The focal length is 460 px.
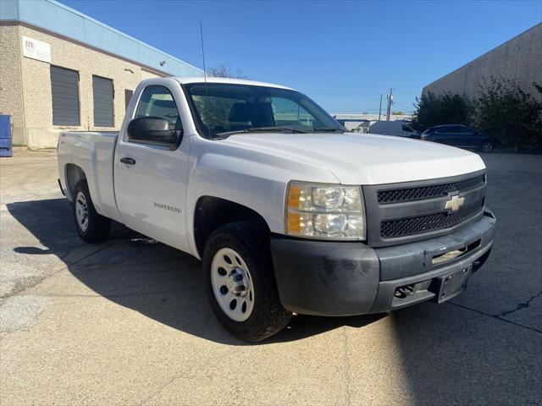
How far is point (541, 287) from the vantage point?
4414 mm

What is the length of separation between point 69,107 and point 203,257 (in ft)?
71.8

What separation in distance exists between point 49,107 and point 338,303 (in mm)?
21506

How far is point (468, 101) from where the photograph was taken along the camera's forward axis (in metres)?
33.6

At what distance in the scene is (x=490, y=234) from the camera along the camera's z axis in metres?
3.62

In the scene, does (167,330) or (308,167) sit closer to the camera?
(308,167)

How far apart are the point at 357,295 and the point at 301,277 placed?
1.14 feet

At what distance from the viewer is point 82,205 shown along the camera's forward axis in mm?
5883

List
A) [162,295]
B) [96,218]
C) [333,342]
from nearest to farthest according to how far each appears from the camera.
[333,342]
[162,295]
[96,218]

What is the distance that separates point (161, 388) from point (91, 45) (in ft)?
79.9

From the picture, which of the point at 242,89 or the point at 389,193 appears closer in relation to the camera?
the point at 389,193

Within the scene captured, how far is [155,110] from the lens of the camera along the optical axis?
4.52 meters

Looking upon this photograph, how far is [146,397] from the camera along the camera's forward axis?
272cm

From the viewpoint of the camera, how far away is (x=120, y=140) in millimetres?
4613

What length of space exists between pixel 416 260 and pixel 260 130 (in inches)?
70.2

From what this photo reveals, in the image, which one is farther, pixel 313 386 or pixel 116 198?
pixel 116 198

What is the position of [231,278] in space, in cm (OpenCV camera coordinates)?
(-29, 55, 333)

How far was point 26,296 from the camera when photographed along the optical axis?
4.19m

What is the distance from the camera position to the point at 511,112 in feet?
76.9

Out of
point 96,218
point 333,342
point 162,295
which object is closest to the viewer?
point 333,342

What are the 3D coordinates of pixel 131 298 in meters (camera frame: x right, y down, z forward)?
(-1.27, 0.87, 4.19)

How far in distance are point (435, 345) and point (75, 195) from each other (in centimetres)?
469

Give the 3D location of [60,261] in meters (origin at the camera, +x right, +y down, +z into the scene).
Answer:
(-2.39, 0.67, 5.20)
